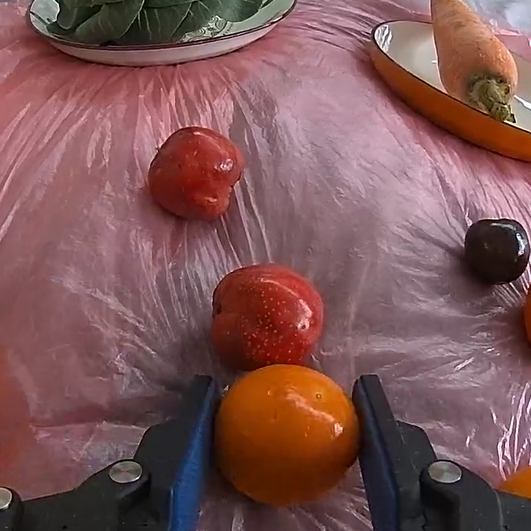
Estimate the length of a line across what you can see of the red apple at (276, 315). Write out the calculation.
True size ~ 3.2 cm
Opposite edges: (211, 321), (323, 311)
Size in the image = sqrt((323 - 211)**2 + (321 - 311)**2) = 112 px
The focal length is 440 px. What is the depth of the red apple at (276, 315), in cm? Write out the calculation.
Depth = focal length * true size / size in the image = 440 * 3.2 / 112 = 12.6 cm
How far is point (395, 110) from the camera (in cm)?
22.6
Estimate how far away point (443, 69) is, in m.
0.24
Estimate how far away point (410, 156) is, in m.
0.20
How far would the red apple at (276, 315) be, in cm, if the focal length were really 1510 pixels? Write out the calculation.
Depth = focal length * true size / size in the image = 1510 * 3.2 / 112 = 43.1 cm
